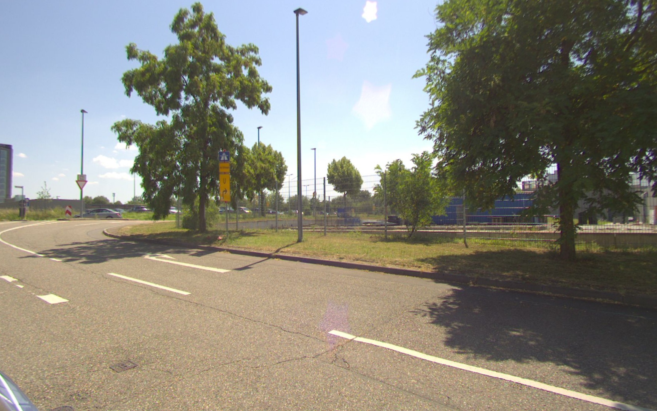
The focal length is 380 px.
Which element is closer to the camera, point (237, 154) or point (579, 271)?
point (579, 271)

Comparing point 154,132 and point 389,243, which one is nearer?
point 389,243

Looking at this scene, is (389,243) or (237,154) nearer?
(389,243)

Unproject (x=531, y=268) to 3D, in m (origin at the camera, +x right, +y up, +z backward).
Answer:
(4.20, -1.27, -8.13)

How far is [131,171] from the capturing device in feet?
53.8

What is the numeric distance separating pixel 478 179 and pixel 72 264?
10.1 metres

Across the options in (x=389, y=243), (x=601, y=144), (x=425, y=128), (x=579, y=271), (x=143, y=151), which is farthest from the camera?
(x=143, y=151)

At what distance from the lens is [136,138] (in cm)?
1553

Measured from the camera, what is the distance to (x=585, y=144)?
21.5 feet

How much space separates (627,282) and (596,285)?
56 cm

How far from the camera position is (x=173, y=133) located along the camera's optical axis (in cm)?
1546

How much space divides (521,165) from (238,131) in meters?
14.5

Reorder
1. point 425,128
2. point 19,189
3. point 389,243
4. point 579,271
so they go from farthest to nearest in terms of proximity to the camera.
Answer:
point 19,189, point 389,243, point 425,128, point 579,271

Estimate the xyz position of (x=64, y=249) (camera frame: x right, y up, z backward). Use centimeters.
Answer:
(-934, -151, -1297)

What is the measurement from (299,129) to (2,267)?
8747mm

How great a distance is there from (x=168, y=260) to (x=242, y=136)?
929 centimetres

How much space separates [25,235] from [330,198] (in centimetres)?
1517

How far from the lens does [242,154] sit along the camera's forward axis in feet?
48.2

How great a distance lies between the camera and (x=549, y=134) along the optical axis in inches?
220

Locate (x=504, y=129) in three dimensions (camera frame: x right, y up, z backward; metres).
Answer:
(3.04, 1.28, -6.74)

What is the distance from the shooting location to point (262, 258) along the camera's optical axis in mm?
10053

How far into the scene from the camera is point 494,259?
9311 millimetres

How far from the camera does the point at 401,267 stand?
8.43 meters
